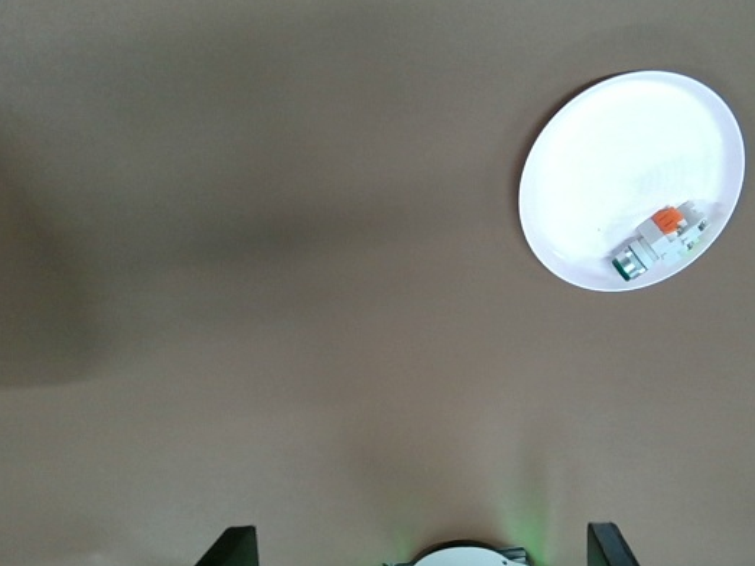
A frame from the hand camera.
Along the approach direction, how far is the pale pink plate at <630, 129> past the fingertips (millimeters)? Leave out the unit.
296
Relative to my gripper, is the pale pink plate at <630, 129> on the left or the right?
right
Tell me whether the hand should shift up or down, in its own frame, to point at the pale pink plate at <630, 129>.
up
